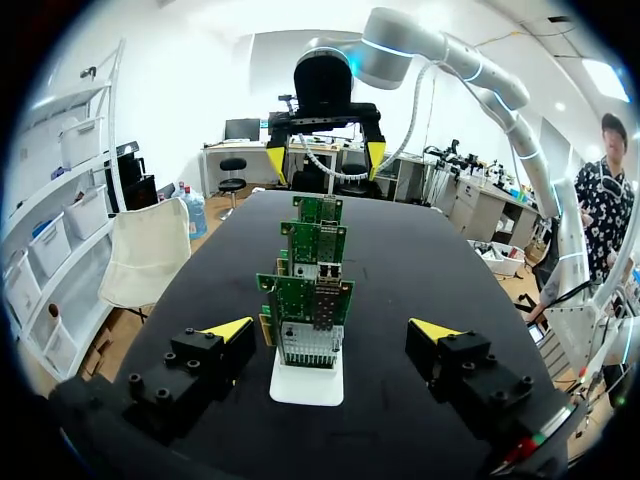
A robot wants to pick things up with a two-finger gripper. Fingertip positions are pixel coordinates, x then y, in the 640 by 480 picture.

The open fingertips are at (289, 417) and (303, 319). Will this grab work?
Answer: No

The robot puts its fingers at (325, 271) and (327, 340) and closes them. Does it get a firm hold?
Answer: Yes

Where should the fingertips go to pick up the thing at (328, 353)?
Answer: [[255, 304], [356, 289]]

